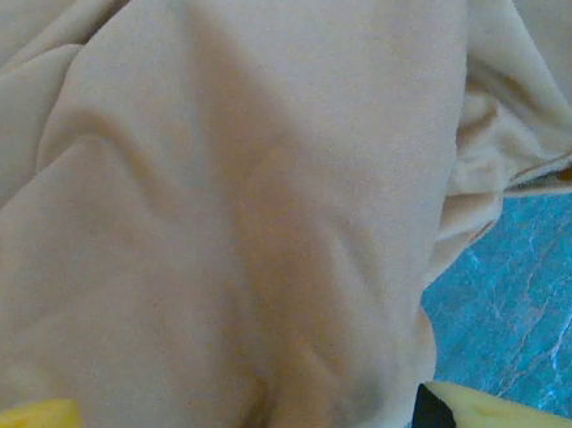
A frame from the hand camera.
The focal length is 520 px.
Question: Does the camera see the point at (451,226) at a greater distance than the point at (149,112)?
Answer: Yep

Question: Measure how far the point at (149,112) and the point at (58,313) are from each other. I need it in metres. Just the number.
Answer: 0.050

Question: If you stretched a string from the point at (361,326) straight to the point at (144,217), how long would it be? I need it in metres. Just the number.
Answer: 0.052

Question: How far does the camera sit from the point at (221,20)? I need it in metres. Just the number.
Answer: 0.116

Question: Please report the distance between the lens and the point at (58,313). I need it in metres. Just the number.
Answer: 0.111

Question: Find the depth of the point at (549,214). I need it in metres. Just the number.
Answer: 0.237

